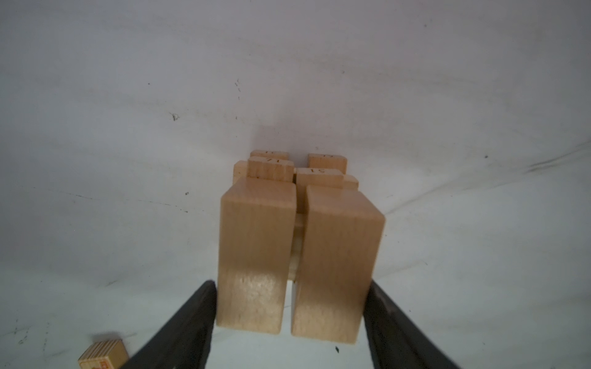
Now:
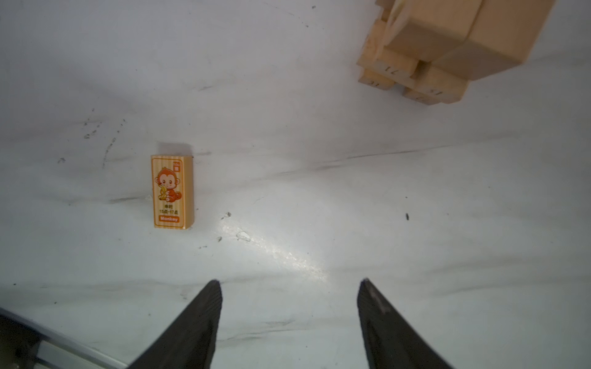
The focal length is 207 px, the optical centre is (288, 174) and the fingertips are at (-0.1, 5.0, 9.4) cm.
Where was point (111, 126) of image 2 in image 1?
[39, 330]
